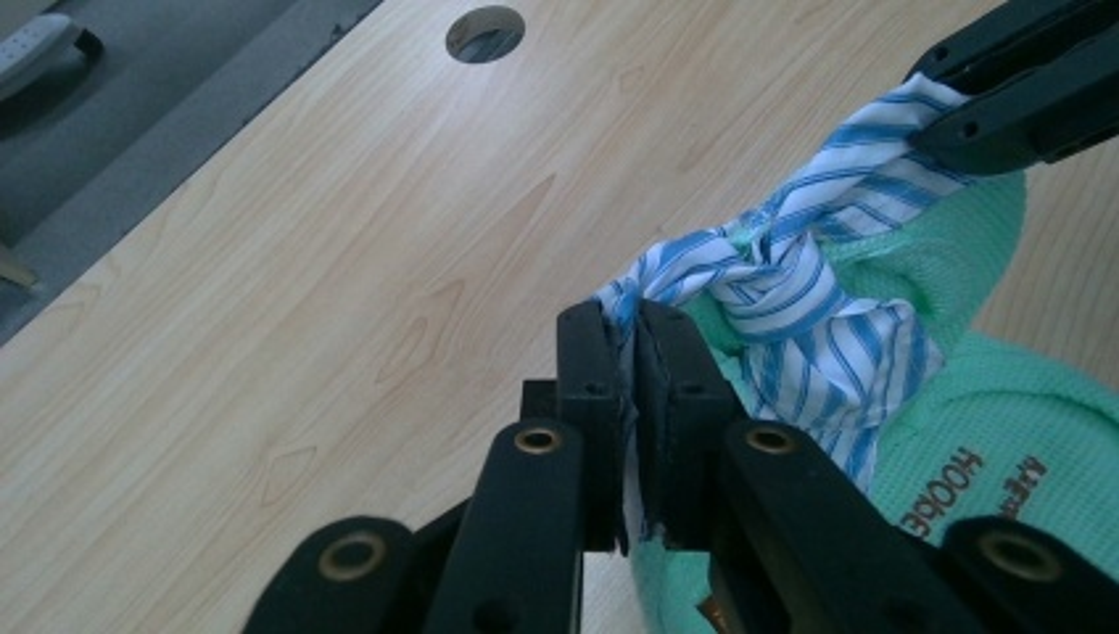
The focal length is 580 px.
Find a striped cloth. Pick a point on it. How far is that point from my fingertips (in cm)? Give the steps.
Where the fingertips would meet: pixel (608, 355), depth ≈ 11.4 cm
Striped cloth: pixel (840, 357), depth ≈ 11.8 cm
Ahead = object depth − fingertip depth = 11.8 − 11.4 = 0.4 cm
Right of the fingertips ≈ 4.9 cm
Down from the fingertips ≈ 0.1 cm
Straight-line distance = √(ahead² + right² + down²) = √(0.4² + 4.9² + 0.1²) = 4.9 cm
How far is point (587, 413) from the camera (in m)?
0.076
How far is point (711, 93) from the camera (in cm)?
29.5
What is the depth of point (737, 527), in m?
0.068
